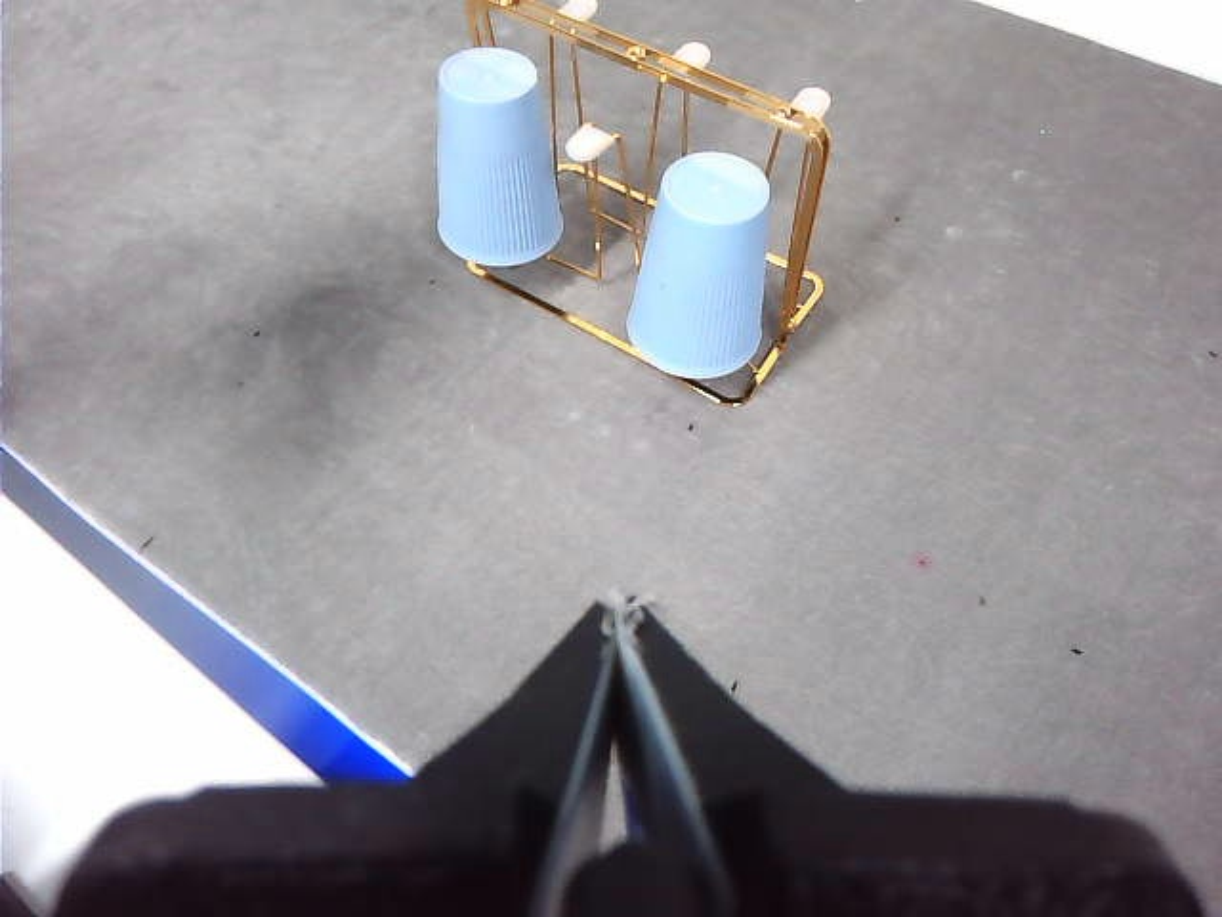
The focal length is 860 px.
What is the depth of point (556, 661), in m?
0.11
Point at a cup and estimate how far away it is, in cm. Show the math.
Location: (499, 201)
Endpoints: (500, 48), (500, 264)
Apparent size = 264 - 48 = 216 px
Real size ~ 11.8 cm
Distance = focal length * real size / apparent size = 860 * 11.8 / 216 = 47.0 cm
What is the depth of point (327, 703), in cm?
45.4
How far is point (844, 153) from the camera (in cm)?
66.5
